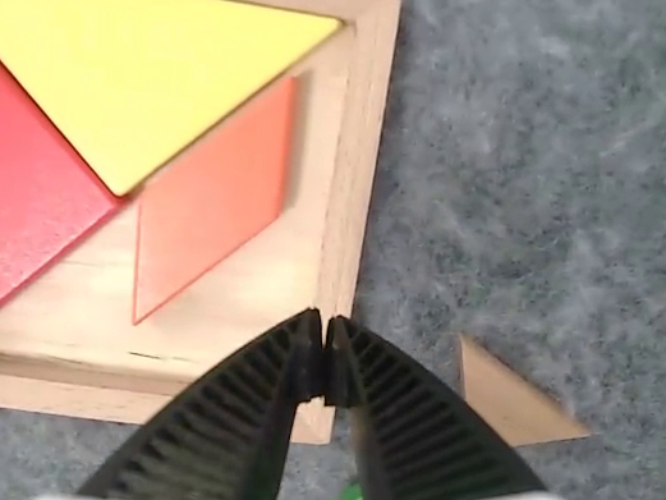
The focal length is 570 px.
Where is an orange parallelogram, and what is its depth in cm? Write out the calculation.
Pixel: (216, 193)
Endpoints: (180, 156), (246, 241)
Size in pixels = √((246 − 180)² + (241 − 156)²) = 108 px
Actual size ≈ 2.8 cm
Depth = focal length × actual size ÷ size in pixels = 570 × 2.8 ÷ 108 = 14.8 cm
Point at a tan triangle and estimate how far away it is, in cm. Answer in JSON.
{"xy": [509, 398], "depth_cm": 16.4}
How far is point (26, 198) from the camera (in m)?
0.150
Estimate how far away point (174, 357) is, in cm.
16.5
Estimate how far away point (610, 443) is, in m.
0.176
